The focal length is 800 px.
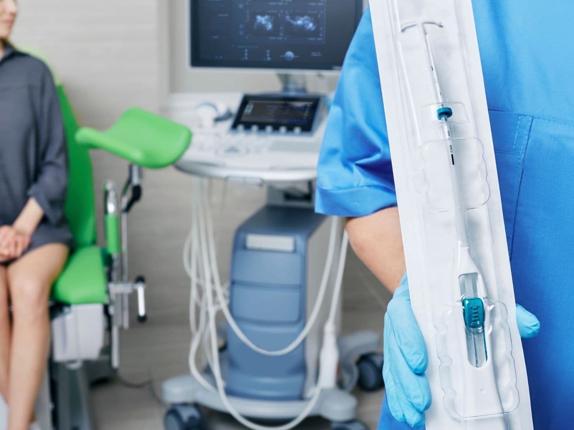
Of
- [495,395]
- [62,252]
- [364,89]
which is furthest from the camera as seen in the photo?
[62,252]

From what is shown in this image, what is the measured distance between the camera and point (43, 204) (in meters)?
2.15

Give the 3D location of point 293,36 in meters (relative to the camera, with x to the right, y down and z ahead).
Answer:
(0.02, -0.52, 2.33)

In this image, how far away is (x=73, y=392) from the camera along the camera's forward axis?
2.39 m

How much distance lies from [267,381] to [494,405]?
67.4 inches

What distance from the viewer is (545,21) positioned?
69cm

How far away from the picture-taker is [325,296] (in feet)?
7.76

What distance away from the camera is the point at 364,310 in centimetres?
324

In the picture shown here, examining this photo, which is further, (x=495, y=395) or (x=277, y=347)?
(x=277, y=347)

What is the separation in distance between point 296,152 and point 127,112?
469 millimetres

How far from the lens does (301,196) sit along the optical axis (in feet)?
7.88

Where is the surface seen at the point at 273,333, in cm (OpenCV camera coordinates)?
(-4, 33, 221)

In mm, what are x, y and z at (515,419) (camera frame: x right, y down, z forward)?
(171, 153, 591)

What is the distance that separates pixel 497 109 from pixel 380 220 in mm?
154

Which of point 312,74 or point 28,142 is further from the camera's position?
point 312,74

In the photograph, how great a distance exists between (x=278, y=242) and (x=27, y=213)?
66cm

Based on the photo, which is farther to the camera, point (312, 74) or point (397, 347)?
point (312, 74)

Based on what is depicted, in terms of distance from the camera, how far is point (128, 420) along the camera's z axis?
94.6 inches

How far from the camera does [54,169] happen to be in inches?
86.2

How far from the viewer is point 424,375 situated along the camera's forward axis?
0.61m

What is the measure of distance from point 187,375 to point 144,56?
3.59ft

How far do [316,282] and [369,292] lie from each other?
1005 mm

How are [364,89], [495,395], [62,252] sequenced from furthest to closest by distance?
[62,252], [364,89], [495,395]
